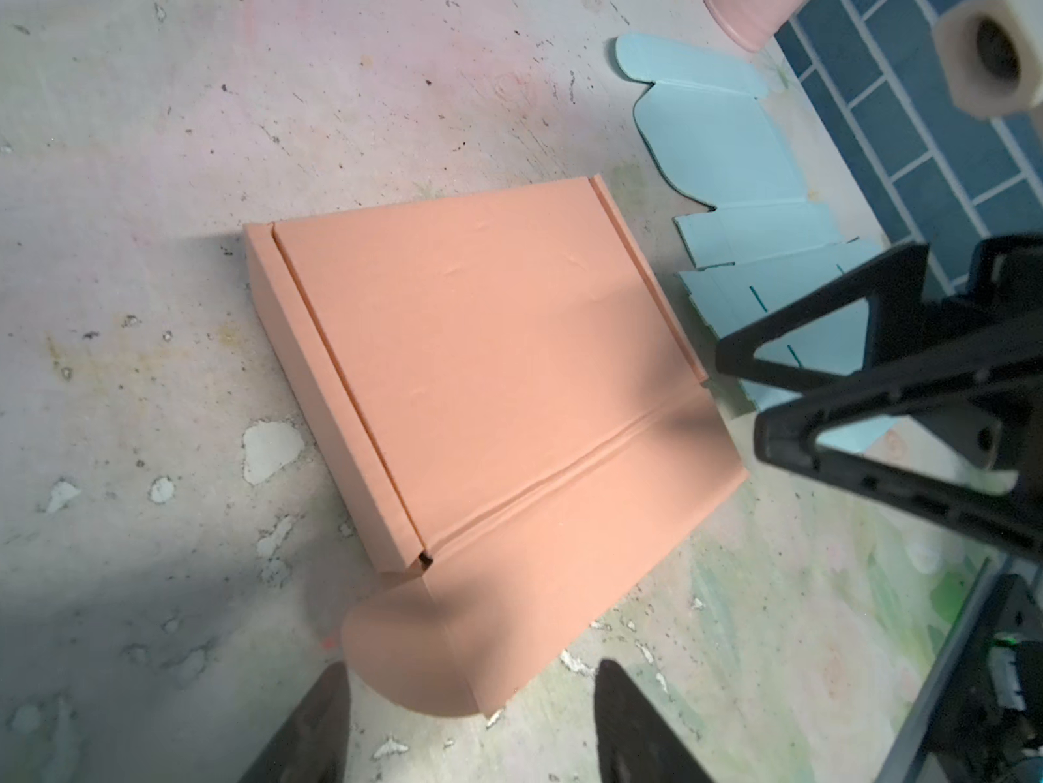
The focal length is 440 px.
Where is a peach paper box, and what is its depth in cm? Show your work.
Pixel: (495, 373)
Edges: (451, 198), (565, 645)
Apparent span = √((565 − 451)² + (645 − 198)²) = 461 px
True span ≈ 14.5 cm
Depth = focal length × true span ÷ apparent span = 440 × 14.5 ÷ 461 = 13.8 cm
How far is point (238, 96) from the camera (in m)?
0.184
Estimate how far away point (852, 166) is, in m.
0.523
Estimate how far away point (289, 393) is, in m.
0.158
